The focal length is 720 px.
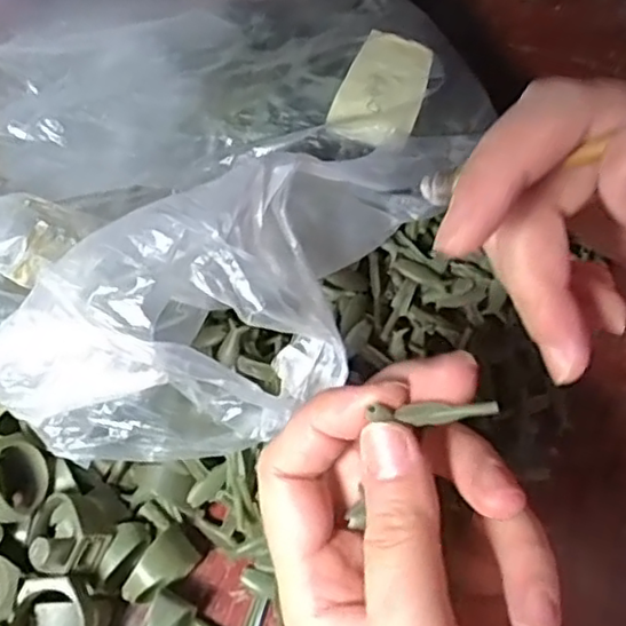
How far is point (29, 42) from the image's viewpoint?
0.801 feet

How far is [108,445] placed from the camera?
24.3 cm

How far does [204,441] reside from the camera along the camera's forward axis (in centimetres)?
24.7

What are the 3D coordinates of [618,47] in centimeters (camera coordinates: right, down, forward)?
(16.2, -14.3, 38.1)

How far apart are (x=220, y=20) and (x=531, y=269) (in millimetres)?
161

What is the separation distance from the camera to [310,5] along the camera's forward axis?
0.306 meters

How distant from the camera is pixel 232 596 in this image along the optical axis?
27.4 cm

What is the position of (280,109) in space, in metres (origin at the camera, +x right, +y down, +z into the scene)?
(-0.013, -0.083, 0.284)

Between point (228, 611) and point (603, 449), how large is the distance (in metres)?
0.156

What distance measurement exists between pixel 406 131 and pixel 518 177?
112 millimetres

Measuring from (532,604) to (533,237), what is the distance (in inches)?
3.78

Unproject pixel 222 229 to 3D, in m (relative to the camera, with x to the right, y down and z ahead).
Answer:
(-0.029, -0.027, 0.224)

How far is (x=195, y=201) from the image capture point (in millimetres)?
226

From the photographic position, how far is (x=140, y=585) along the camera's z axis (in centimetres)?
25.4

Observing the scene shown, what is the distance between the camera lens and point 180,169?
273 mm

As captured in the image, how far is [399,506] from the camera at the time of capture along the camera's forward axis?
0.639 ft
